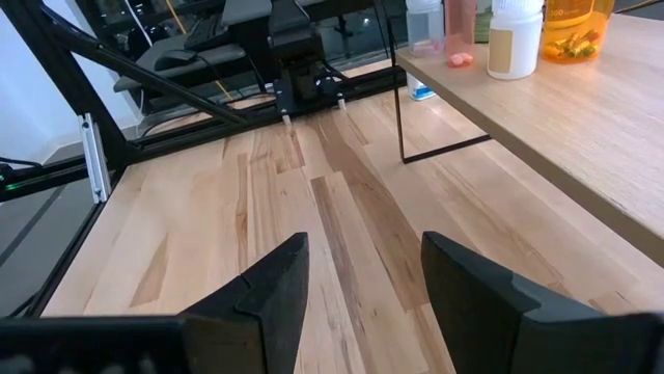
On a centred gripper, which side is a bumper pad against the white bottle at (515, 26) least needed, left or right?
A. left
B. right
Answer:
A
Measuring the gap starting at the white bottle at (515, 26) and ending at the gripper, which direction would the ruler point, from the camera's view, right or left?
A. left
B. right
Answer:
A
